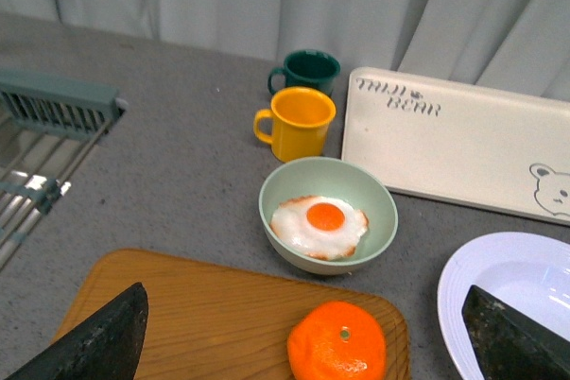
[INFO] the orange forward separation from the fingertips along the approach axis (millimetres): 108
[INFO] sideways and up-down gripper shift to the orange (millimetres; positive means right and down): [39, 140]
